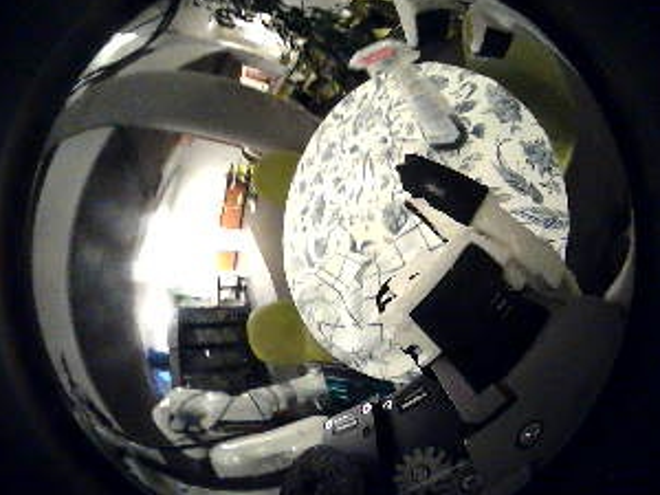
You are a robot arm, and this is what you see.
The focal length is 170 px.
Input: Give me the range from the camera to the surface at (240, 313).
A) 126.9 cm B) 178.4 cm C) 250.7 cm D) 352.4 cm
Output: D
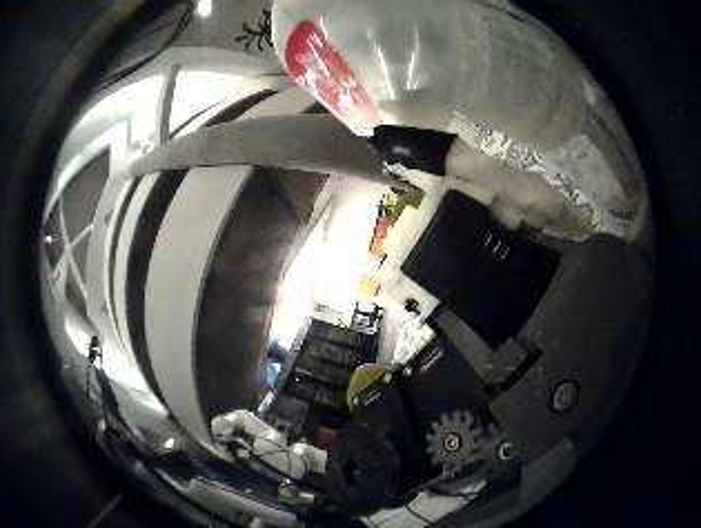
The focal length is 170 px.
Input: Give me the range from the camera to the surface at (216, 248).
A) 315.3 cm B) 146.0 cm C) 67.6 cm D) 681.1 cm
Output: B
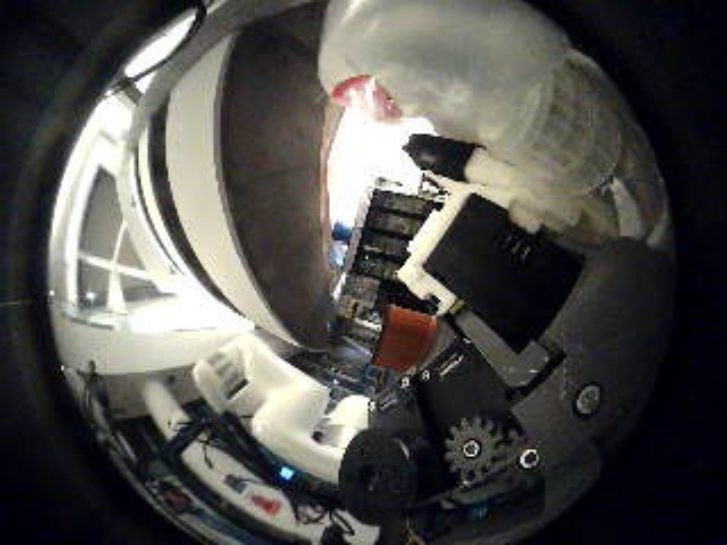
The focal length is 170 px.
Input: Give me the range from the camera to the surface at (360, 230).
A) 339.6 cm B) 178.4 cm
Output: A
